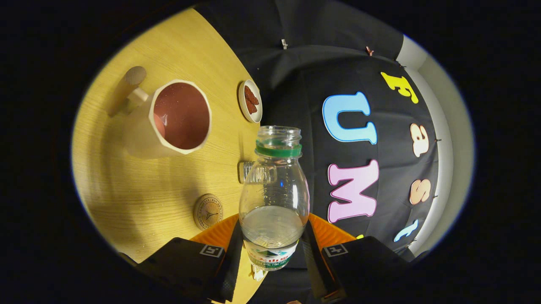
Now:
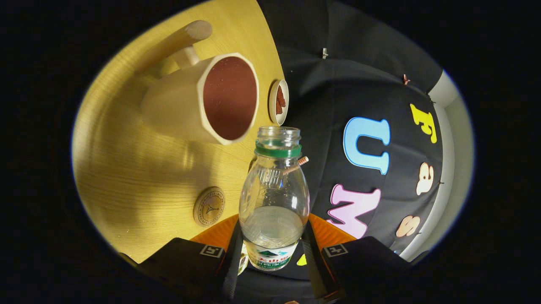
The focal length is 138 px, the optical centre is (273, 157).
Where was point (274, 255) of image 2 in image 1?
moved
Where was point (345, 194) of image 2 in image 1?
[341, 172]
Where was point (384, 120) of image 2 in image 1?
[359, 93]
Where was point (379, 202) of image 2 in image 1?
[379, 172]
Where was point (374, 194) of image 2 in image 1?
[371, 166]
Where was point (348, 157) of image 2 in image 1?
[333, 136]
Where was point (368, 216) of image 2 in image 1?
[373, 189]
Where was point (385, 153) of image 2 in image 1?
[370, 123]
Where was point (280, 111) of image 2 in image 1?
[254, 110]
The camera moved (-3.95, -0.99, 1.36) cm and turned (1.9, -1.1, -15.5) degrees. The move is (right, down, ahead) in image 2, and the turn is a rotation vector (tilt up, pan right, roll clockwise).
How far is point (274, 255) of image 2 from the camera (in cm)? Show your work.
Same point in image 1: it moved, so can't triangulate
Depth by eye ~ 10.0 cm
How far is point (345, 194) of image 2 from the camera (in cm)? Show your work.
Same point in image 1: (341, 172)
Lens distortion: too large to triangulate
Depth by eye ~ 57.8 cm
